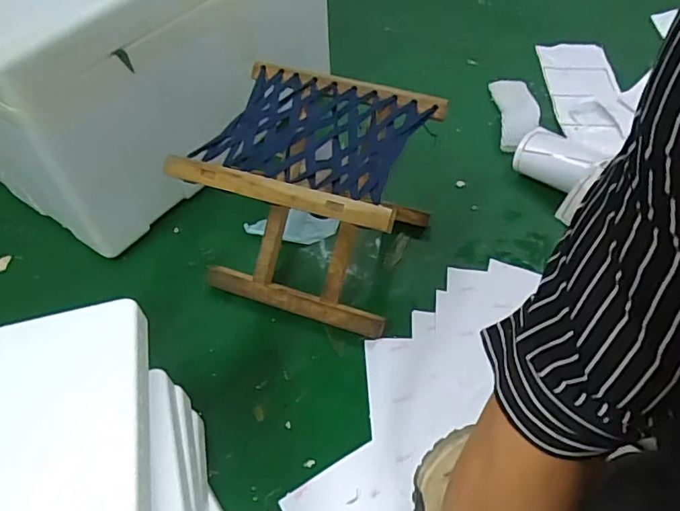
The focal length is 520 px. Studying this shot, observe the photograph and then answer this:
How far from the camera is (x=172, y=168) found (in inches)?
24.23

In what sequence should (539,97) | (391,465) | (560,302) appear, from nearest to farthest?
(560,302) → (391,465) → (539,97)

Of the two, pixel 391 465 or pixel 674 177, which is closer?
pixel 674 177

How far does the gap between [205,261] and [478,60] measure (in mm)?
771

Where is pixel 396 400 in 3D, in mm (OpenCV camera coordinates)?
(74, 189, 679)

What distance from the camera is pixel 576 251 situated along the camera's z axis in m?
0.26

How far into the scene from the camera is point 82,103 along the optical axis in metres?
0.68

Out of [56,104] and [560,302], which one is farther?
[56,104]

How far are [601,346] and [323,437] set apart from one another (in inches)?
18.14

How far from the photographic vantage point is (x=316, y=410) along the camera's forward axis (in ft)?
2.21

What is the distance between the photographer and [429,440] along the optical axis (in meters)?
0.65

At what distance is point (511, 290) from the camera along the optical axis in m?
0.77

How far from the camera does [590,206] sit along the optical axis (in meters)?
0.26

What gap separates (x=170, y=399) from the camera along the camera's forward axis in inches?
21.43

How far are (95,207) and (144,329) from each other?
347mm

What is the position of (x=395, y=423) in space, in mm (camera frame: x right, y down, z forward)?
(70, 214, 662)

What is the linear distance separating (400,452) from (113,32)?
2.048ft

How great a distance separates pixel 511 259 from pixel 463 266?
0.254 ft

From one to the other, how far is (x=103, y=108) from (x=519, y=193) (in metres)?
0.67

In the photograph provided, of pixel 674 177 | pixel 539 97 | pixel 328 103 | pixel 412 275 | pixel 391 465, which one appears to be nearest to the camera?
pixel 674 177

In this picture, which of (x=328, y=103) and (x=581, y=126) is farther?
(x=581, y=126)

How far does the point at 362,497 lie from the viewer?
60.5cm

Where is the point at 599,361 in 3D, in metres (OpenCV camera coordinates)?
(0.128, 0.052, 0.258)
